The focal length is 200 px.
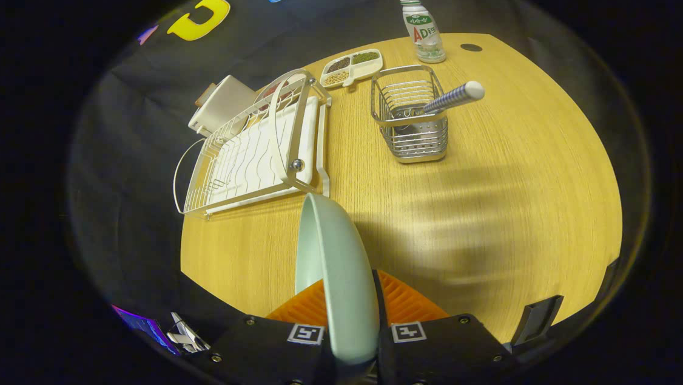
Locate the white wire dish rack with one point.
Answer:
(258, 147)

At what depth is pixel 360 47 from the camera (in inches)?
17.98

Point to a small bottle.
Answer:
(423,30)

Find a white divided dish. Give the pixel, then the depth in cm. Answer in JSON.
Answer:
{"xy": [352, 68], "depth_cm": 37.8}

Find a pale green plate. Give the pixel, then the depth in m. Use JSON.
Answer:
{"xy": [336, 272], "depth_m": 0.087}

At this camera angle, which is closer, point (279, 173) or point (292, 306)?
point (292, 306)

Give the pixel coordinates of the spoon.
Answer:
(452,98)

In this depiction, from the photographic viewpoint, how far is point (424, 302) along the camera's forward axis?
83mm

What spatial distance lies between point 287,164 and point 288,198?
0.111 metres

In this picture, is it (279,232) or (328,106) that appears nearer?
(279,232)

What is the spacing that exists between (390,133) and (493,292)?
0.243 m

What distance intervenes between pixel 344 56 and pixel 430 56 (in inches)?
9.75

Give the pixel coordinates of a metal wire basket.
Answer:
(412, 115)

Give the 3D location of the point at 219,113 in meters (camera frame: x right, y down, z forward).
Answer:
(-0.348, -0.252, 0.438)

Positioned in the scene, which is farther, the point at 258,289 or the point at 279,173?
the point at 258,289

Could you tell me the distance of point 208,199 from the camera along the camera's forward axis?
1.551ft

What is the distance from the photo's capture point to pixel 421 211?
0.222 meters

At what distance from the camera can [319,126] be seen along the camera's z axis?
334 millimetres

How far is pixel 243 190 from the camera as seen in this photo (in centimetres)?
39.3

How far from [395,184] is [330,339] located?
0.720 feet

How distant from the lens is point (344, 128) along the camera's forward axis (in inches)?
13.00

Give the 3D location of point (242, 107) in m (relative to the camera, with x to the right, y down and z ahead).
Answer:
(-0.315, -0.302, 0.511)

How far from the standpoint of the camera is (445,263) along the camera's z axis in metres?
0.185
